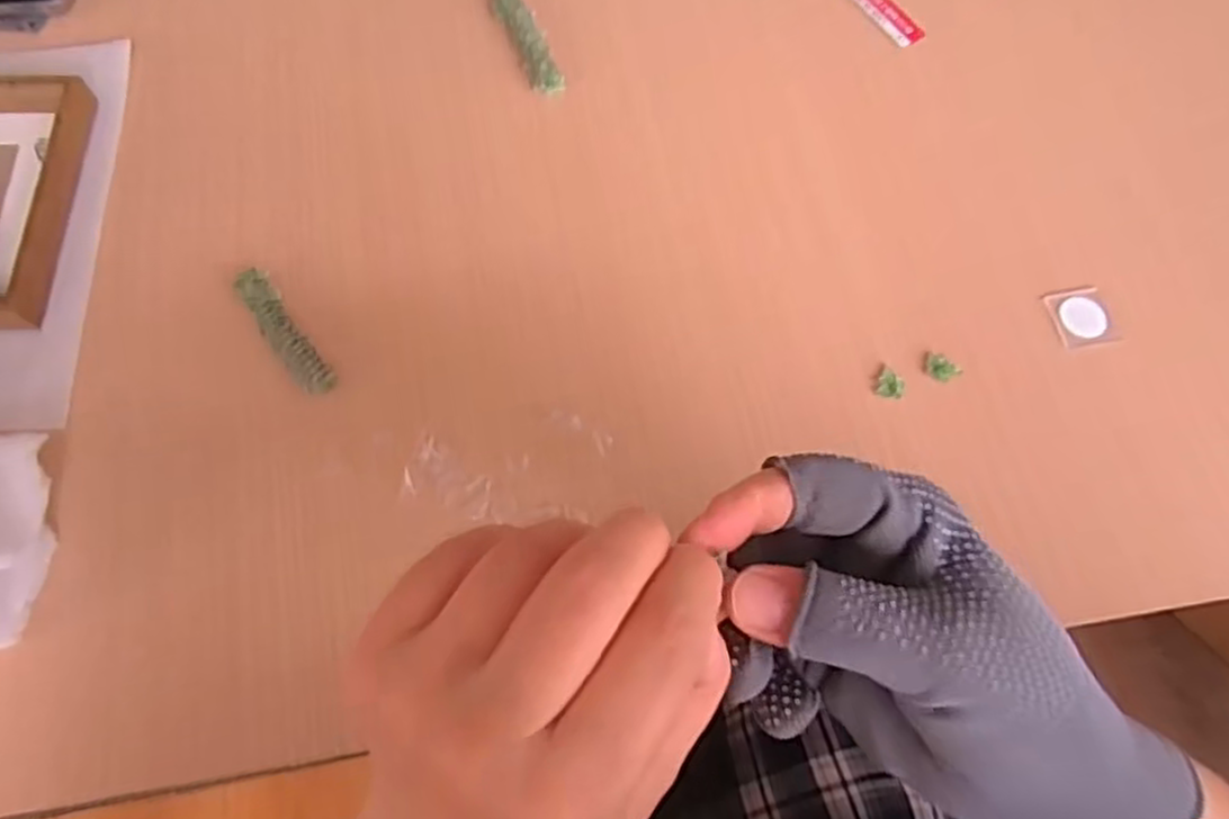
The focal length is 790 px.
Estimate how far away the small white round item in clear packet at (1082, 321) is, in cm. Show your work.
Opposite edges: (1068, 290), (1091, 345)
Real size: about 3.1 cm
Size in the image = sqrt((1091 - 1068)^2 + (345 - 290)^2) = 60 px
Depth = focal length * real size / size in the image = 790 * 3.1 / 60 = 40.8 cm
